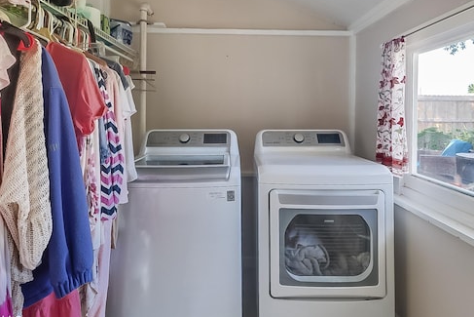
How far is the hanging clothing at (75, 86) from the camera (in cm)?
105.4
